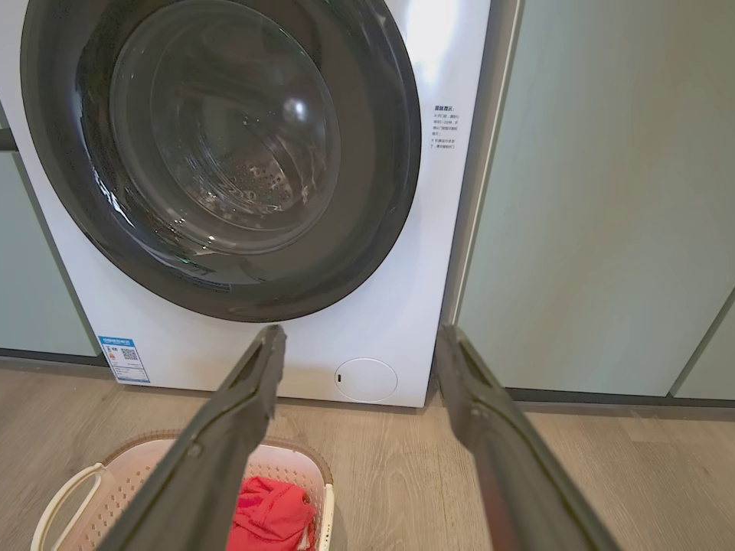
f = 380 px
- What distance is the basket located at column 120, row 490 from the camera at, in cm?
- ~45.2 cm
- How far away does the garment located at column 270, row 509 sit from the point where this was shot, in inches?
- ~18.4 in
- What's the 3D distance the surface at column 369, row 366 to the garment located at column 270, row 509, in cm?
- ~26.3 cm
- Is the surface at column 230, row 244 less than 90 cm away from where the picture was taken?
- Yes
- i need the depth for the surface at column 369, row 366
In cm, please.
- ~65.4 cm
